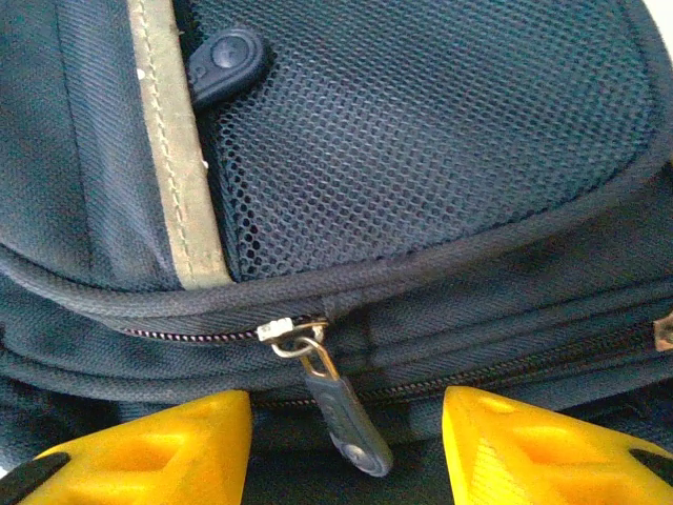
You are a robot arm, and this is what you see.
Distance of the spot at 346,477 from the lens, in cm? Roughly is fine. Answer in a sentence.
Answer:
Its depth is about 10 centimetres.
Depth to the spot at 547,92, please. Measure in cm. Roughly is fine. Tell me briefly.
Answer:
About 8 centimetres from the camera.
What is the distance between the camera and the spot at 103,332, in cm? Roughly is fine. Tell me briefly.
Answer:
Roughly 9 centimetres from the viewpoint.
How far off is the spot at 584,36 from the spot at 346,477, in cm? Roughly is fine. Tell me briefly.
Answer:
roughly 11 centimetres
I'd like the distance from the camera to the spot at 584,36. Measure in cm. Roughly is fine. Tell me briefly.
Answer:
Close to 9 centimetres.
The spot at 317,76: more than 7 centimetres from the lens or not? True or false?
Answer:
true
